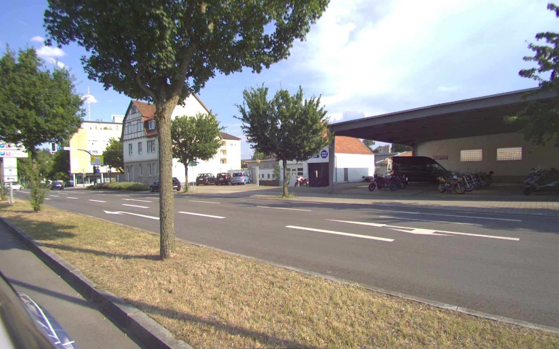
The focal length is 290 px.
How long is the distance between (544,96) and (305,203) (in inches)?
479

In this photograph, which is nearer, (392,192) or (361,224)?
(361,224)

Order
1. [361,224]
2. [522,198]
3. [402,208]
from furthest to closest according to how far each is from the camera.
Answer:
[522,198]
[402,208]
[361,224]

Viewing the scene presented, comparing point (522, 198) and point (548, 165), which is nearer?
point (522, 198)

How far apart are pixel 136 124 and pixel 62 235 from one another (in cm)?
3646

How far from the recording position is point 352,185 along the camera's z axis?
95.5 feet

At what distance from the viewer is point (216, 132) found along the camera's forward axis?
26.1 metres

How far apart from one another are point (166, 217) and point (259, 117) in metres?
10.2

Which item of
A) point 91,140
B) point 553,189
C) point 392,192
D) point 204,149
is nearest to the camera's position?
point 553,189

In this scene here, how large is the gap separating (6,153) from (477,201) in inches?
1004

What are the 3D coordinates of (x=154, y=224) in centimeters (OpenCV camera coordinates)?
(-381, 157, 918)

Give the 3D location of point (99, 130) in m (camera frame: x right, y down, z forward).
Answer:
(-42.23, -10.14, 69.88)

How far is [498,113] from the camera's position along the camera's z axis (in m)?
17.7

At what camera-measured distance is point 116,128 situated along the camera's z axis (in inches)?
2768

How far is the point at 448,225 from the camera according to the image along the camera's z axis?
826 centimetres

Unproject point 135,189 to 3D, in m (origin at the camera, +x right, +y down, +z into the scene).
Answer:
(-15.88, 1.76, 32.95)

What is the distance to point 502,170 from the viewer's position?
97.5 feet

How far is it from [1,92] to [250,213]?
9.90 meters

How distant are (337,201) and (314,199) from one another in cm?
180

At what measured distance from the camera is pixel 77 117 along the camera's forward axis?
38.3 ft

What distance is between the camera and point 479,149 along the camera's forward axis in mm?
31232

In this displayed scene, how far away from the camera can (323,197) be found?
19138 millimetres

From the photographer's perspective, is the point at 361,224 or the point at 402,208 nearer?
the point at 361,224
